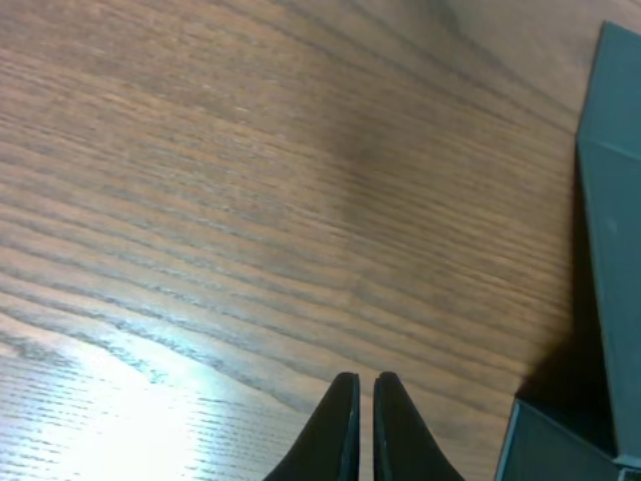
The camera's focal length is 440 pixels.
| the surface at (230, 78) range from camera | 0.233 meters |
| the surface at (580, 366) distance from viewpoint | 0.257 meters |
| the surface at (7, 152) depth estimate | 0.223 meters |
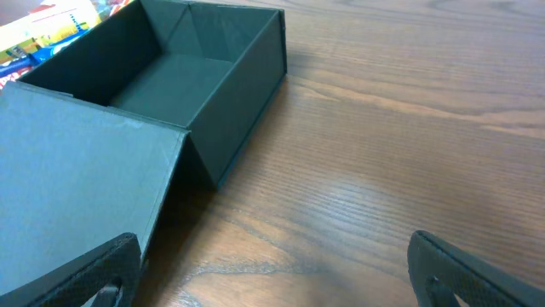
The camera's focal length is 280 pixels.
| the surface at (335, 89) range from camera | 0.320 meters |
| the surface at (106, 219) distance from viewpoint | 0.179 meters |
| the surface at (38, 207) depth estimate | 0.192 meters |
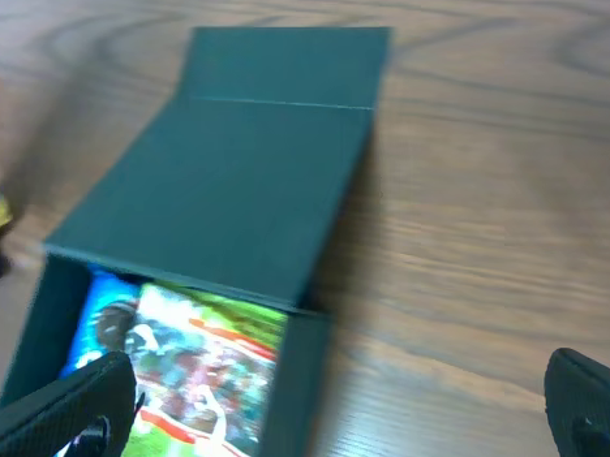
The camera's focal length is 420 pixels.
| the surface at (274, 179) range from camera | 0.309 meters |
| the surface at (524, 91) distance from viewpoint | 0.302 meters |
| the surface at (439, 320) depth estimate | 0.287 meters |
